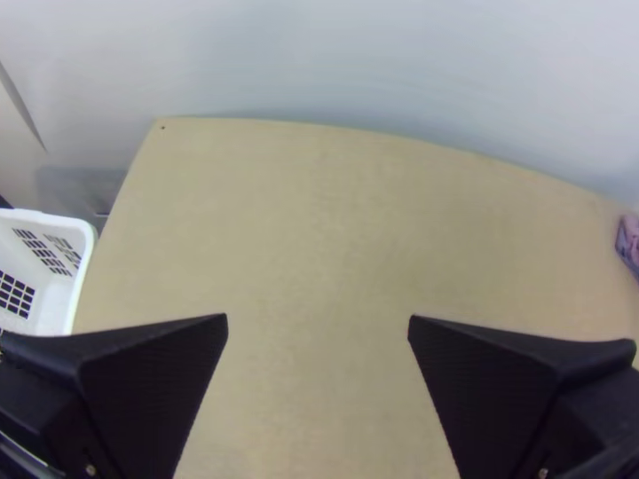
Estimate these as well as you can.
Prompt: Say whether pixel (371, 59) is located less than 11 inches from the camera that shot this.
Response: no

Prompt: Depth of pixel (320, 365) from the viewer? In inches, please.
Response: 12.4 inches

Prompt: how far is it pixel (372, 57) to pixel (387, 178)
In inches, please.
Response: 7.3 inches

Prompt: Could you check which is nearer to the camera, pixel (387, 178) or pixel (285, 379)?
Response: pixel (285, 379)

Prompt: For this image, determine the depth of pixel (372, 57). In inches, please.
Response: 15.1 inches

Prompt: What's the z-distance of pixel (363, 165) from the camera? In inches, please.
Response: 17.5 inches

